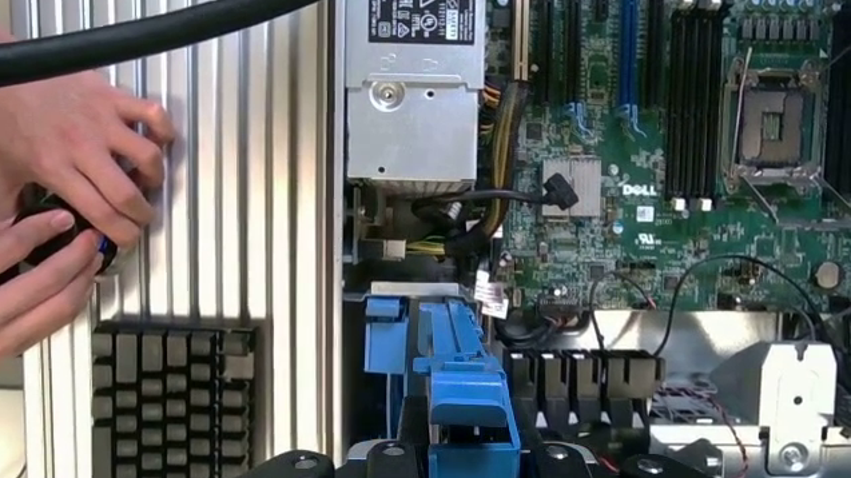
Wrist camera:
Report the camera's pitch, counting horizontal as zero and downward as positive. approx. 89°
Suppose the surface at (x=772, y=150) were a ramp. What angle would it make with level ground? approx. 3°
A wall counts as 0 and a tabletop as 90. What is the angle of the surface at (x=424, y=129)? approx. 88°
